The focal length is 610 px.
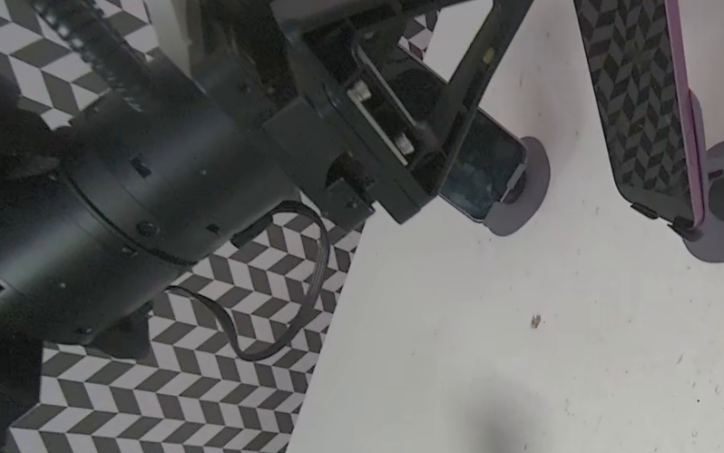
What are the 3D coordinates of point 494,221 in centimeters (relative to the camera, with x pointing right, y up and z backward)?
(11.4, 0.5, -54.9)

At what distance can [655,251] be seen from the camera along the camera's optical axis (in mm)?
385

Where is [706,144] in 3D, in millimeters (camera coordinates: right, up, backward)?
(226, 59, -375)

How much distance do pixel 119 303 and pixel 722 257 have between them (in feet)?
1.00

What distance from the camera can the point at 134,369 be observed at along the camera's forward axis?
0.76 m

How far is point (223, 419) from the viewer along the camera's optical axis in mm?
802

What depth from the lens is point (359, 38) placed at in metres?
0.21

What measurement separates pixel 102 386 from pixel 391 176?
615mm

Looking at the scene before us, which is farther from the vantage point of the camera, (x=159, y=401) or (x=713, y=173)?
(x=159, y=401)

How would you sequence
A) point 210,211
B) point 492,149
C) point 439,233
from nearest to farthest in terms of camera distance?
point 210,211 < point 492,149 < point 439,233

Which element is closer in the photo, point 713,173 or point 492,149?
point 713,173

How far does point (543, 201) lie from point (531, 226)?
0.02 meters

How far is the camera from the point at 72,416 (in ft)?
2.45

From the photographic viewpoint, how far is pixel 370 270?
28.21 inches

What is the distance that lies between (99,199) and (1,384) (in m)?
0.07

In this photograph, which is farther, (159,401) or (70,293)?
(159,401)

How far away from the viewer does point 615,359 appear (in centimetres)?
38.6

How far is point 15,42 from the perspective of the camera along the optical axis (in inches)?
26.98

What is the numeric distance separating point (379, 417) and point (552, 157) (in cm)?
29.3

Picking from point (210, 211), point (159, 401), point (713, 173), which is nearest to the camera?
point (210, 211)

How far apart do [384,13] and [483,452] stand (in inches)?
14.12

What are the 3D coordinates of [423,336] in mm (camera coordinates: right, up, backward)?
(56, -98, -595)

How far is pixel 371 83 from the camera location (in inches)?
8.70
